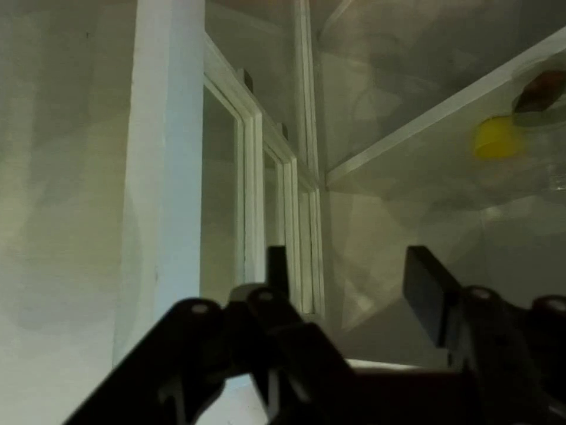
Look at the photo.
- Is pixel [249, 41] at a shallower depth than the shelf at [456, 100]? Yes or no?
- no
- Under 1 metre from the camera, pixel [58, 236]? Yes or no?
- yes
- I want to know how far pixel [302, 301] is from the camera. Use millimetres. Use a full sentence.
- Looking through the camera, pixel [302, 301] is about 697 millimetres away.
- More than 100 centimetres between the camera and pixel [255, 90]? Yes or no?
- no
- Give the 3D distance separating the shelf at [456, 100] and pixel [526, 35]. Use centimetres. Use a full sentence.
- distance from the shelf at [456, 100] to pixel [526, 35] is roughly 8.0 centimetres
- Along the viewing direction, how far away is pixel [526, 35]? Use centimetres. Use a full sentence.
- The distance from the camera to pixel [526, 35] is 40.6 centimetres.
